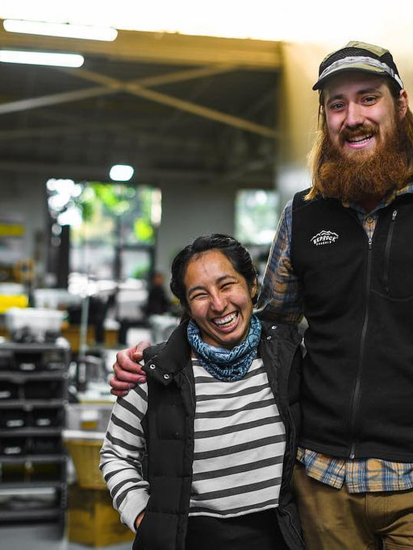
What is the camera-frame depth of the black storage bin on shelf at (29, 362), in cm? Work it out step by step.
Edge pixels: (14, 360), (42, 360)
Real span across the line of sight ~ 17.5 cm
Span in pixels = 42 - 14 = 28 px
Focal length ~ 820 px
Depth = focal length * real span / span in pixels = 820 * 17.5 / 28 = 512.5 cm
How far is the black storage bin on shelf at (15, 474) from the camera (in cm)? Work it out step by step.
Edge pixels: (0, 471), (28, 471)
Real span across the line of sight ~ 18.1 cm
Span in pixels = 28 - 0 = 28 px
Depth = focal length * real span / span in pixels = 820 * 18.1 / 28 = 530.1 cm
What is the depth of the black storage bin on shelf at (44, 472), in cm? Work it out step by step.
Edge pixels: (30, 471), (62, 471)
Real span across the line of sight ~ 20.9 cm
Span in pixels = 62 - 30 = 32 px
Depth = focal length * real span / span in pixels = 820 * 20.9 / 32 = 535.6 cm
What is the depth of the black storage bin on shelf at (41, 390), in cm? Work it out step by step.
Edge pixels: (23, 389), (64, 389)
Real span across the line of sight ~ 25.6 cm
Span in pixels = 64 - 23 = 41 px
Depth = focal length * real span / span in pixels = 820 * 25.6 / 41 = 512.0 cm
